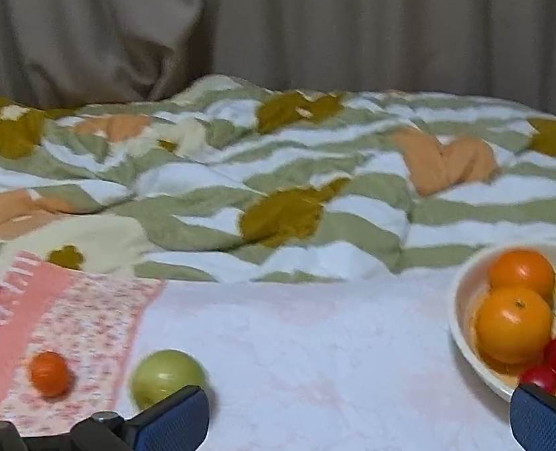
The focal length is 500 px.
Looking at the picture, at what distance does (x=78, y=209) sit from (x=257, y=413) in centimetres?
72.8

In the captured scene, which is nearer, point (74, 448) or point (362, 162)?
point (74, 448)

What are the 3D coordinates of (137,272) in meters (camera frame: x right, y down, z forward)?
(-0.226, 0.071, 0.778)

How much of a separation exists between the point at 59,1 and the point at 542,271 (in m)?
1.384

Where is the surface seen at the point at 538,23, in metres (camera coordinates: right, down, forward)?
(0.752, -0.634, 1.272)

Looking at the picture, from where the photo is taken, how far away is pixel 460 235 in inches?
31.61

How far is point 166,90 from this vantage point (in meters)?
1.409

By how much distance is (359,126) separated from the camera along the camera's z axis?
1.120m

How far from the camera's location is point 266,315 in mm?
414

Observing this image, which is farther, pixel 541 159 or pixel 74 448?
pixel 541 159

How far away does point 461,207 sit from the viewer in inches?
33.96

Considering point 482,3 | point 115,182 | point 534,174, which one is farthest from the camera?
point 482,3

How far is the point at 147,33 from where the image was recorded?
4.115 ft

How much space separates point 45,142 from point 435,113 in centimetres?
93.1

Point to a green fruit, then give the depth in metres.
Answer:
[167,377], 0.313 metres

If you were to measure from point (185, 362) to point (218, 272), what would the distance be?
0.446 meters

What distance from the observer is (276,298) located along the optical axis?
439mm

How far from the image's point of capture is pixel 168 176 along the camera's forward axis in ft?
3.186
